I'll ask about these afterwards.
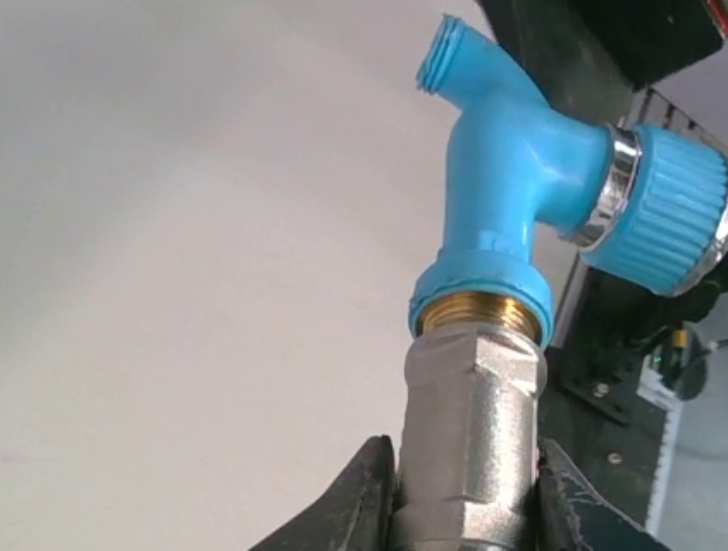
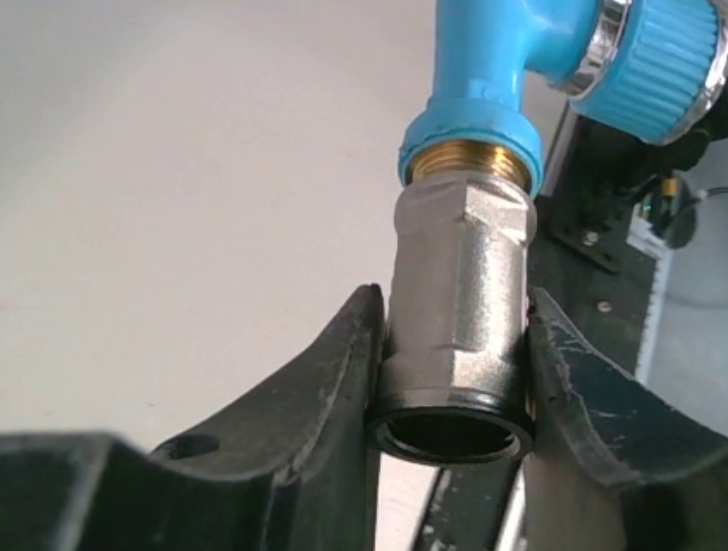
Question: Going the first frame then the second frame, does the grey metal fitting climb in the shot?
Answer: yes

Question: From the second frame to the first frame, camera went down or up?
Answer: up

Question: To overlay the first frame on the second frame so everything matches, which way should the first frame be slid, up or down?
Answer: up

